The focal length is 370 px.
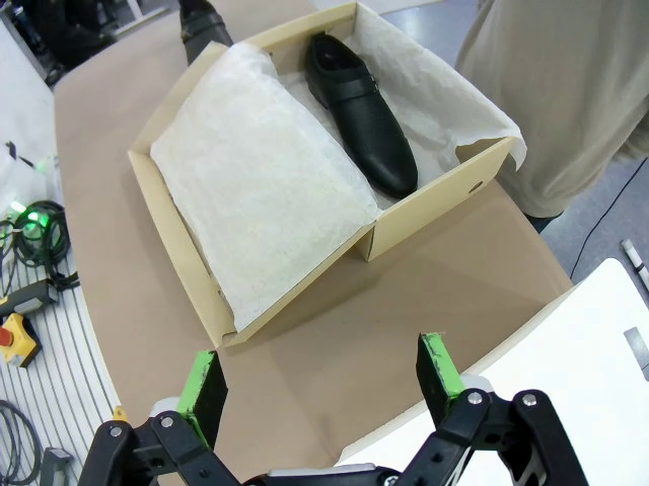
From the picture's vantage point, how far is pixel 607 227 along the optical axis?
1285 millimetres

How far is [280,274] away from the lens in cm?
38.7

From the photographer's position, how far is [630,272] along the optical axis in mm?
1205

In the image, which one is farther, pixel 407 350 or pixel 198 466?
pixel 407 350

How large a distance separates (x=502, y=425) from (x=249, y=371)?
359 millimetres

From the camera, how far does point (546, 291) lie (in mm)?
419

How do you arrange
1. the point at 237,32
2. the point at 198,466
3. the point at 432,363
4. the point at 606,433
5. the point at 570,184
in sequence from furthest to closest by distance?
the point at 237,32, the point at 570,184, the point at 606,433, the point at 432,363, the point at 198,466

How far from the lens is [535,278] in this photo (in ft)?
1.399

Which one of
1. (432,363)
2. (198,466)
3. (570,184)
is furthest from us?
(570,184)

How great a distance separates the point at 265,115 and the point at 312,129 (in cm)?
6.5

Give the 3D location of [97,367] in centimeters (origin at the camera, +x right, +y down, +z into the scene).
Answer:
(-39.8, 20.5, 53.7)

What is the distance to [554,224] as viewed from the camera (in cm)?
132.4

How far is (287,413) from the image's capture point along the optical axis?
0.387 meters

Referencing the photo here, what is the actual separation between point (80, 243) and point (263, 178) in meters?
0.326

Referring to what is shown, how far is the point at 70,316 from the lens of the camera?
580mm

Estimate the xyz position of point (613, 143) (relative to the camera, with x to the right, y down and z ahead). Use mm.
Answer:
(405, -151, 389)

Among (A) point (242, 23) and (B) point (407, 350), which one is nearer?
(B) point (407, 350)

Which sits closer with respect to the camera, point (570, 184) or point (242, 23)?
point (570, 184)

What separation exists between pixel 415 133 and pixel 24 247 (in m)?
0.782

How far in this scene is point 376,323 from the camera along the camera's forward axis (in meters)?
0.421

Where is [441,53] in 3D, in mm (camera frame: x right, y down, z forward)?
(693, -1175, 1901)

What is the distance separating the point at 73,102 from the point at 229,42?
38.1 cm

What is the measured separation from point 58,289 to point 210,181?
0.444 metres
